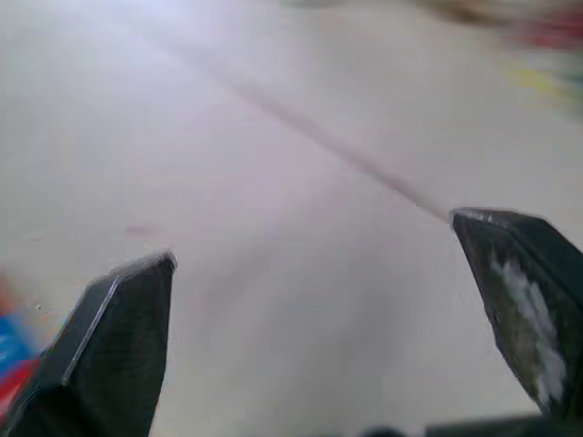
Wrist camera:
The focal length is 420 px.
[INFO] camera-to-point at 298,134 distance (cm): 26.2
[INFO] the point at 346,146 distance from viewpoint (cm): 25.9
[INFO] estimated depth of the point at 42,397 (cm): 5.6
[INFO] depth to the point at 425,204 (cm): 23.5
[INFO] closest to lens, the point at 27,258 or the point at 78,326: point at 78,326
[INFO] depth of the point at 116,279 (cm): 7.6
